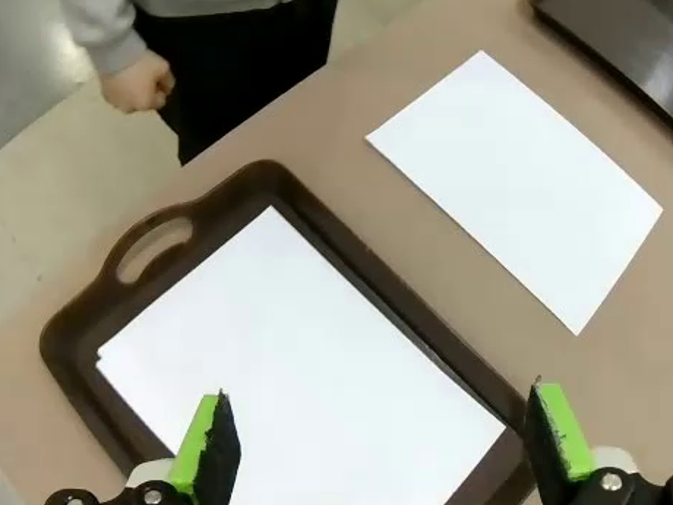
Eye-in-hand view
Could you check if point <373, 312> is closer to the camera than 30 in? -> Yes
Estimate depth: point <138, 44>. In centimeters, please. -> 55.5
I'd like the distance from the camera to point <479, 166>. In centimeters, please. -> 54.5
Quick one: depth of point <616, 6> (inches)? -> 27.0
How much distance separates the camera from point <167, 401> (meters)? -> 0.425
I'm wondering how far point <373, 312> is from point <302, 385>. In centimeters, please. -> 9.2
